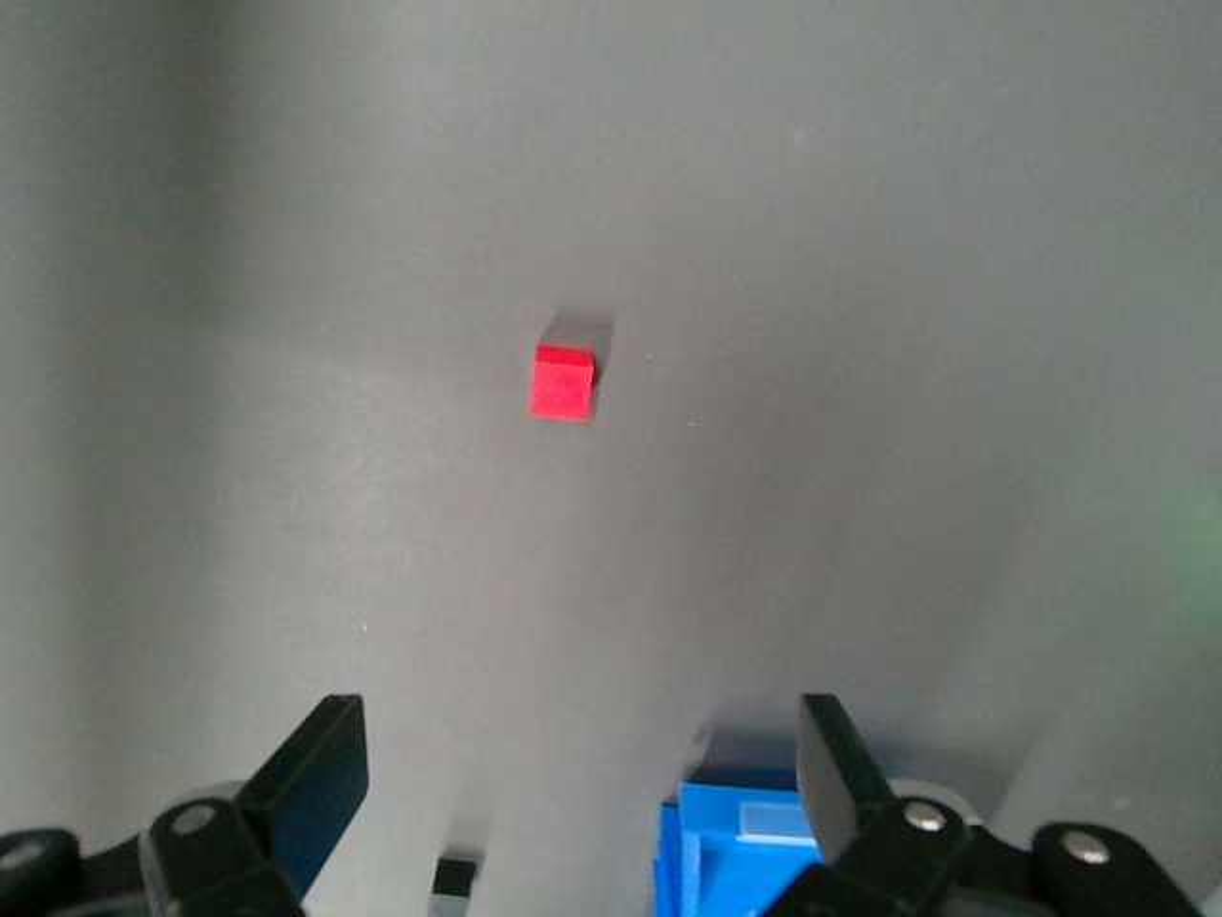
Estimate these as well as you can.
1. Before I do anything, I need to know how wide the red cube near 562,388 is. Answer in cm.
3.6 centimetres
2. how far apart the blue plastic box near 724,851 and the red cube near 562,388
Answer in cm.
43.5 centimetres
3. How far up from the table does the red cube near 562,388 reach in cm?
2.9 centimetres
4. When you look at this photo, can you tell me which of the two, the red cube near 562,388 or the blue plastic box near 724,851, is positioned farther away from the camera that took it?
the blue plastic box
